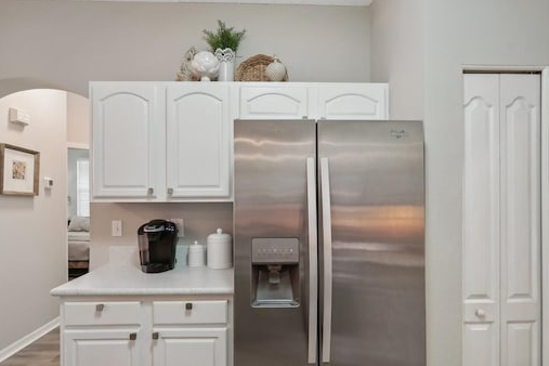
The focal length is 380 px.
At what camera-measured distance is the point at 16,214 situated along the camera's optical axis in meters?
3.40

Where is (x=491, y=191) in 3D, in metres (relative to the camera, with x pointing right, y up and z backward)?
(1.10, -0.04, -1.97)

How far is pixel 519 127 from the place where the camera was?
199 cm

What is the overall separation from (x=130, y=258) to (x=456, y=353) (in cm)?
213

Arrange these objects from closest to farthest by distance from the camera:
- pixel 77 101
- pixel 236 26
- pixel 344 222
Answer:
pixel 344 222 < pixel 236 26 < pixel 77 101

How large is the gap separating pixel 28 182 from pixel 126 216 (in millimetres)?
1567

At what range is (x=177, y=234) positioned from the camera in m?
2.58

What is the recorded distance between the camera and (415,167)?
6.26 ft

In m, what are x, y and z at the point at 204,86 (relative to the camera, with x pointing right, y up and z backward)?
(-0.45, 0.61, -2.40)

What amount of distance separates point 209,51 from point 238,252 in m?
1.62

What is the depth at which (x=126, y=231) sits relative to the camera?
271cm

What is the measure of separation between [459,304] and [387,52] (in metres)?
1.59

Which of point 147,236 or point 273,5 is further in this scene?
point 273,5

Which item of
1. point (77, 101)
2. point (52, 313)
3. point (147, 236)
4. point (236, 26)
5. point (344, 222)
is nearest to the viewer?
point (344, 222)

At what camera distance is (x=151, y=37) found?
2758 mm

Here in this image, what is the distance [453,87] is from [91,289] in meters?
2.14

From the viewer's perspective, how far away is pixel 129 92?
235 cm

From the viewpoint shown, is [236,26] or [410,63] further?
[236,26]

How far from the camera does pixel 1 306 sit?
123 inches

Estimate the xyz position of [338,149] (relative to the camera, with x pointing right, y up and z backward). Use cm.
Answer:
(31, 16, -188)

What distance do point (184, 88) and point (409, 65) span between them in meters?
1.33

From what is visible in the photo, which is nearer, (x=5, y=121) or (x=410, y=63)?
(x=410, y=63)

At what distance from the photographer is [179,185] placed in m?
2.36
